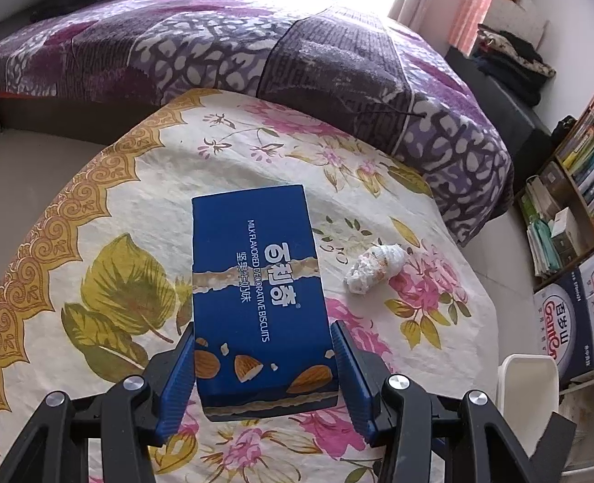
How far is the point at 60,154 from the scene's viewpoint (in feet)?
1.988

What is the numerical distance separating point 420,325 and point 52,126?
1058 mm

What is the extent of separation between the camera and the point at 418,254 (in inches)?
13.24

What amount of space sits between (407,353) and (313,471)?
0.153 m

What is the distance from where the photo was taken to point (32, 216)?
48.5 centimetres

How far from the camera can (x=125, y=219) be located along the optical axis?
10.38 inches

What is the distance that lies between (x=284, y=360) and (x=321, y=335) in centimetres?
1.7

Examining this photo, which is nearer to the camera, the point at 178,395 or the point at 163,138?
the point at 178,395

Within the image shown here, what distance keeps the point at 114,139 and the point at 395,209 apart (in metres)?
0.709

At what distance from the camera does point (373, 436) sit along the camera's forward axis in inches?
2.45

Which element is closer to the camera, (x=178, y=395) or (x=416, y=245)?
(x=178, y=395)

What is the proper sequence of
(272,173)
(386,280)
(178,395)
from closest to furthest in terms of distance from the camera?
(178,395) → (386,280) → (272,173)

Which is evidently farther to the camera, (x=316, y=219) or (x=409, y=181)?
(x=409, y=181)

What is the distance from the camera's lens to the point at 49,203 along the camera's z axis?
520mm

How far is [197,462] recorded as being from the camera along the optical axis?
0.539 feet

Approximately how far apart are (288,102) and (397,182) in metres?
0.229

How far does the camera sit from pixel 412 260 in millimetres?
330

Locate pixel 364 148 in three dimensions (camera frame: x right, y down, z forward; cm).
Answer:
(11.2, -15.2, 43.4)

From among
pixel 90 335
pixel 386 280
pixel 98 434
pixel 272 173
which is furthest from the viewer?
pixel 272 173

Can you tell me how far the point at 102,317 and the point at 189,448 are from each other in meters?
0.141

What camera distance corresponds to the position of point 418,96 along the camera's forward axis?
0.434 m

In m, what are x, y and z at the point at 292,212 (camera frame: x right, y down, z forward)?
(-0.002, -0.013, 0.126)

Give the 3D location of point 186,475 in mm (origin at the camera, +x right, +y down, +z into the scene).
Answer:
(-84, 188, 155)
